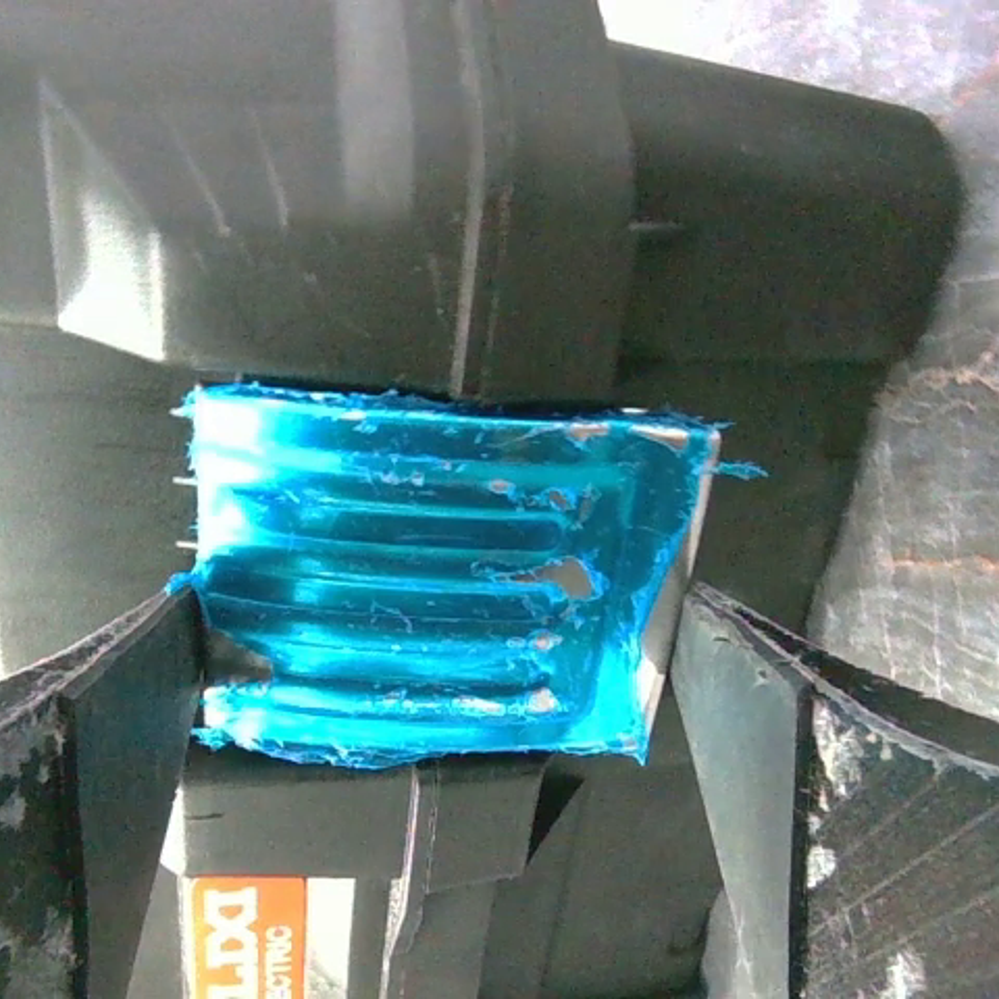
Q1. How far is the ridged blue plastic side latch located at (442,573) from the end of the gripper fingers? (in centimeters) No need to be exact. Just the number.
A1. 2

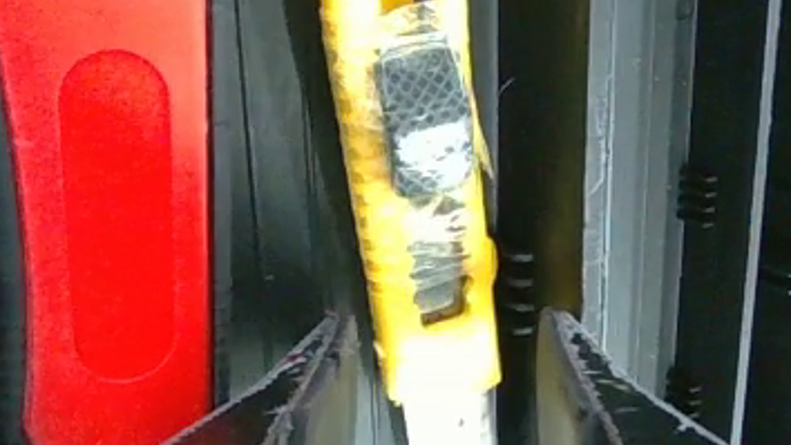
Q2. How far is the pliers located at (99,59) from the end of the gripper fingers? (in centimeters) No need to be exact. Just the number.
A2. 7

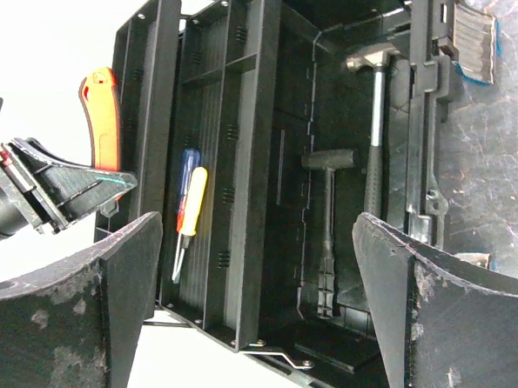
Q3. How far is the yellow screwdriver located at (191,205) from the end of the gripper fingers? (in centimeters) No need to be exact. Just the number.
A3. 27

